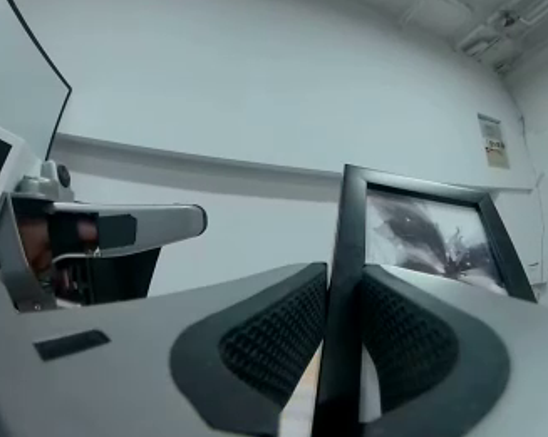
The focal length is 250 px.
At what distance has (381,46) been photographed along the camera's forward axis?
1.525 metres

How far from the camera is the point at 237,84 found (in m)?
1.313

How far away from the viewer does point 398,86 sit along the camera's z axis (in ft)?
4.999

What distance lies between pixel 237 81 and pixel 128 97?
592 mm

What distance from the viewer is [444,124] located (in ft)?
5.183

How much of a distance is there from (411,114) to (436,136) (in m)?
0.276

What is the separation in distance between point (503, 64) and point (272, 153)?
9.792 feet

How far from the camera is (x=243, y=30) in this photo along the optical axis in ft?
4.375

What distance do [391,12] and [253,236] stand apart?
2192 millimetres

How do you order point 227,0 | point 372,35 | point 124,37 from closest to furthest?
point 124,37
point 227,0
point 372,35

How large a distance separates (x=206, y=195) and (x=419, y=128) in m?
1.493

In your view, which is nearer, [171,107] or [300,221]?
[171,107]

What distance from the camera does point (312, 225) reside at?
150.4 centimetres

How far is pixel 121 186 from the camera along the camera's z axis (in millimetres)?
1349

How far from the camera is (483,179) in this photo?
5.321 feet

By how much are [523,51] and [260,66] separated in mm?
2968

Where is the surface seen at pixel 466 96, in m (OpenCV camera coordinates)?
(1.747, -1.060, 1.675)

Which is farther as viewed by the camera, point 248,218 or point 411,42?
point 411,42

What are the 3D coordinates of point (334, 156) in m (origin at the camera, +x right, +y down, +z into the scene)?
(0.337, -0.348, 1.390)

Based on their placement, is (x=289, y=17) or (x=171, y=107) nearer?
(x=171, y=107)

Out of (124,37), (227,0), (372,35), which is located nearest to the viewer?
(124,37)

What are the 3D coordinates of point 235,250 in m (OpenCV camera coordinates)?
(-0.205, 0.170, 1.430)

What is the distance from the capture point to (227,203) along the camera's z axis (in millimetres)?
1438
